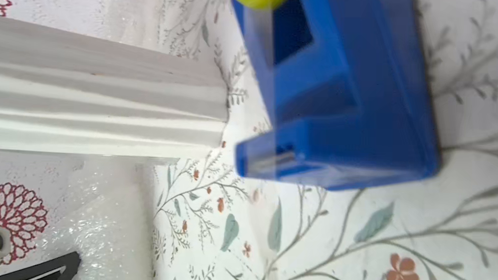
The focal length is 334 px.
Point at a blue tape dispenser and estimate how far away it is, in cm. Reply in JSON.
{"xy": [351, 49], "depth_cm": 11.7}
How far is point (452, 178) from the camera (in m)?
0.132
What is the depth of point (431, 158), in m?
0.128
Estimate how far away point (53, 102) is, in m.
0.204
